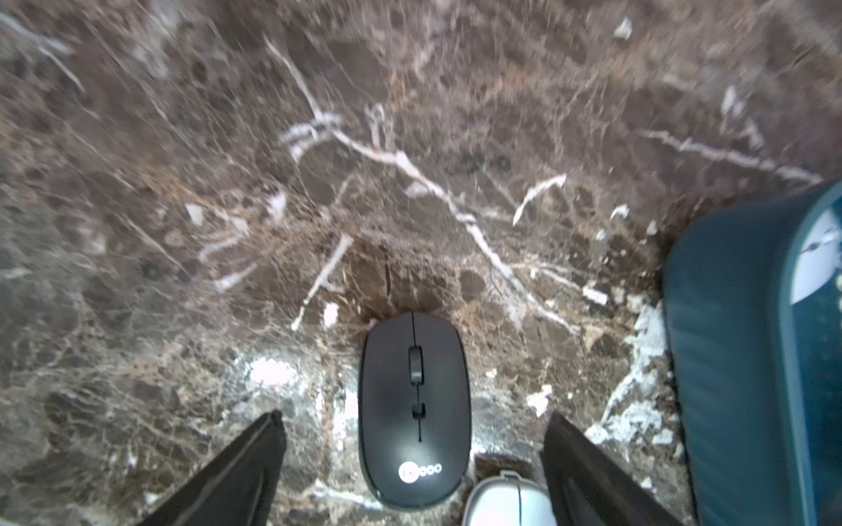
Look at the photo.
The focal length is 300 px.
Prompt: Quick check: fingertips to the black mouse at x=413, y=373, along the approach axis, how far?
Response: 1.7 in

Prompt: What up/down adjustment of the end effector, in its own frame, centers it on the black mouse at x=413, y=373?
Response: 0.8 in down

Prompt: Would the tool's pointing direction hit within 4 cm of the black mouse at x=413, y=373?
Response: Yes

